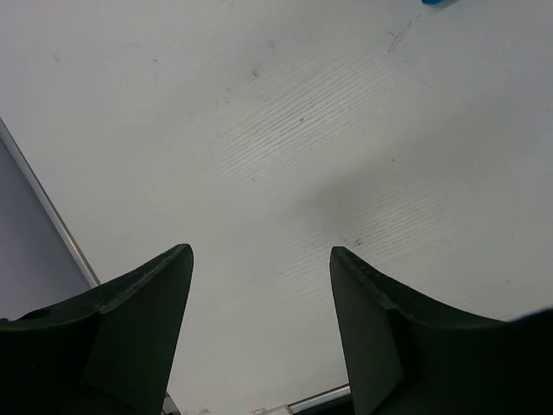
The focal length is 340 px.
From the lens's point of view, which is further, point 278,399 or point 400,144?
point 278,399

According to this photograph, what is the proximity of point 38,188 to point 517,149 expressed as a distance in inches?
19.82

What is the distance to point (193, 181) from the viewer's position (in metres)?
0.35

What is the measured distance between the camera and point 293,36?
307 mm

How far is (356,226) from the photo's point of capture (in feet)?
1.08

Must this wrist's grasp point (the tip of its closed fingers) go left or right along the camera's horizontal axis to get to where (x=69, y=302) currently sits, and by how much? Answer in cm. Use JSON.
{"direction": "left", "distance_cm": 4.6}

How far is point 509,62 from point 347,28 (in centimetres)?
13.9

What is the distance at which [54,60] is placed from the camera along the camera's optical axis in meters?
0.35

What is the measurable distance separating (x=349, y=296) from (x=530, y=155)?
0.28 m

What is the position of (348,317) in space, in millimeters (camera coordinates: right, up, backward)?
(26, -36, -115)

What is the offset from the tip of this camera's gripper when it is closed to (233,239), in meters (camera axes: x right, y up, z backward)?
(-0.036, -0.011, -0.206)

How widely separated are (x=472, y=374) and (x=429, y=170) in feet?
0.94

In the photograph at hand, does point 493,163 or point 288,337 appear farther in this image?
point 288,337

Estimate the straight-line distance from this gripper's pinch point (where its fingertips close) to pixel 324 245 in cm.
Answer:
19.8

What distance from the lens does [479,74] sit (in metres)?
0.29

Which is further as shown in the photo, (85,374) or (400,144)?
(400,144)

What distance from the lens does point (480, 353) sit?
49 millimetres

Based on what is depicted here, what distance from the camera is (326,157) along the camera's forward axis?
1.056 ft

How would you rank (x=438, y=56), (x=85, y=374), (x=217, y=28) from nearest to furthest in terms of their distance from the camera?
(x=85, y=374), (x=438, y=56), (x=217, y=28)

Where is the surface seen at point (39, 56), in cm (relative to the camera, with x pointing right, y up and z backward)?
(-25.0, 16.7, -35.7)

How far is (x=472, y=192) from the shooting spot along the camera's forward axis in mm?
304

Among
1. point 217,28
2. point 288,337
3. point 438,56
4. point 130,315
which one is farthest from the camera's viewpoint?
point 288,337

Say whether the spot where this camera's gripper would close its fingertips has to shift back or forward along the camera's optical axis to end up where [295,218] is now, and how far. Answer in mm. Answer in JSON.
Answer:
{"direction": "forward", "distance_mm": 189}

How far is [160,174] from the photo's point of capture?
357 millimetres

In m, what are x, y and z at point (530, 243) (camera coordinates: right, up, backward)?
(0.235, -0.028, -0.303)

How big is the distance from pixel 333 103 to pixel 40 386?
30.2cm

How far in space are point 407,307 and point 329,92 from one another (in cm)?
26.7
